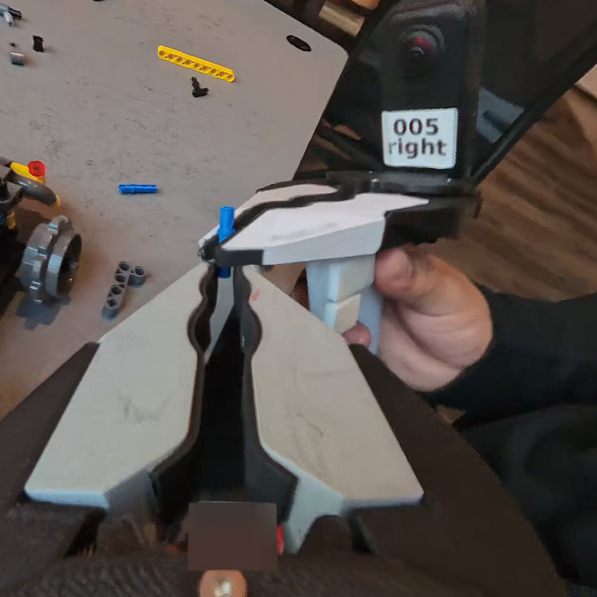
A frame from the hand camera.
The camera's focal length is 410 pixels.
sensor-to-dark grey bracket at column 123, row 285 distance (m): 0.192
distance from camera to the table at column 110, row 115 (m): 0.270
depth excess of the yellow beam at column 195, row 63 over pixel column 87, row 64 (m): 0.070
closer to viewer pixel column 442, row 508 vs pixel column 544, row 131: pixel column 442, row 508
